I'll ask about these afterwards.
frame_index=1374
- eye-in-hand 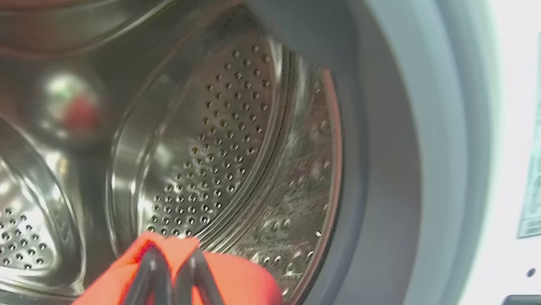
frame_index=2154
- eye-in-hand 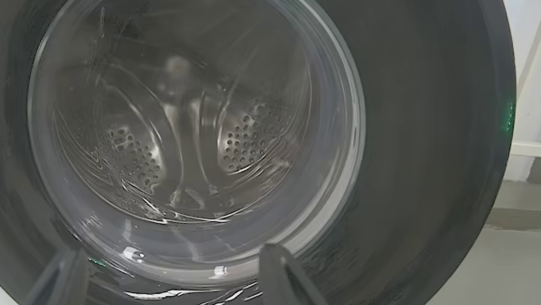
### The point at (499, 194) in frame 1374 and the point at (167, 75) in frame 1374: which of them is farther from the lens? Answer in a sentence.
The point at (167, 75) in frame 1374 is further away.

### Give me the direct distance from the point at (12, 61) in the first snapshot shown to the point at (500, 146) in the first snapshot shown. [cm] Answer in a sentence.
It's about 40.1 centimetres.

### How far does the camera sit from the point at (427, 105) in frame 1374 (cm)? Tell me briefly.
Depth: 15.3 centimetres.

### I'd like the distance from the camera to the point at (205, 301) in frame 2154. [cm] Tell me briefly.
Roughly 45.5 centimetres.

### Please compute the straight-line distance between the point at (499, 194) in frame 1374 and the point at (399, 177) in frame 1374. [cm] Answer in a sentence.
I get 3.6 centimetres.

